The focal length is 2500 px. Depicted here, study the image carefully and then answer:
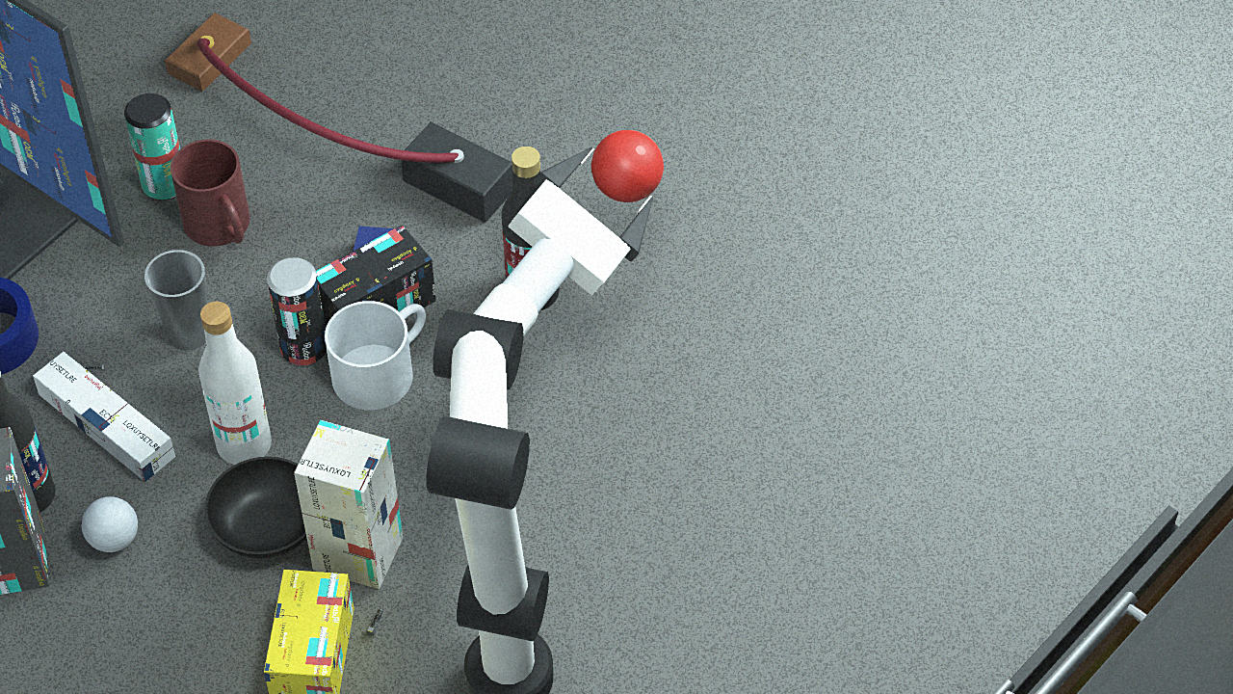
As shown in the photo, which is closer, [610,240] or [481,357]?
[481,357]

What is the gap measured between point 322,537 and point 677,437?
0.413 m

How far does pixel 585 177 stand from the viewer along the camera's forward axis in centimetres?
294.4

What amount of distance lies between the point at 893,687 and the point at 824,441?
307 millimetres

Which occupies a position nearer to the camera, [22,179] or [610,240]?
[610,240]

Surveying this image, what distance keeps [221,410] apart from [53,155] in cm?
32.7

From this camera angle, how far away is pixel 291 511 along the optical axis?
8.739ft

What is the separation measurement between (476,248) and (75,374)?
1.563ft

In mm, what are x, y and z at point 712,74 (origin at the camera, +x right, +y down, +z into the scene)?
(116, -330, 3041)

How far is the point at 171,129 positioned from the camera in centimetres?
285.0

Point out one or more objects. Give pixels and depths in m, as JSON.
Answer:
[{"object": "cup", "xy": [179, 296], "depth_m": 2.703}, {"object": "ball", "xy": [109, 524], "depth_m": 2.597}]

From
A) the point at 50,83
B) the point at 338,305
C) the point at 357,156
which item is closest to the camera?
the point at 50,83

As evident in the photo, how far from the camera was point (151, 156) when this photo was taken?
9.383 ft

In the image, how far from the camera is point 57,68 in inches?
98.58

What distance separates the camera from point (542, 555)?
263.4 centimetres

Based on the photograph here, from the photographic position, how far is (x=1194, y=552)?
2.245 meters

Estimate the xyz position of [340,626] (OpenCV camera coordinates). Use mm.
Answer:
(-277, 280, 2515)

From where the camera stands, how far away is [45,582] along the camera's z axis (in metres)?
2.607
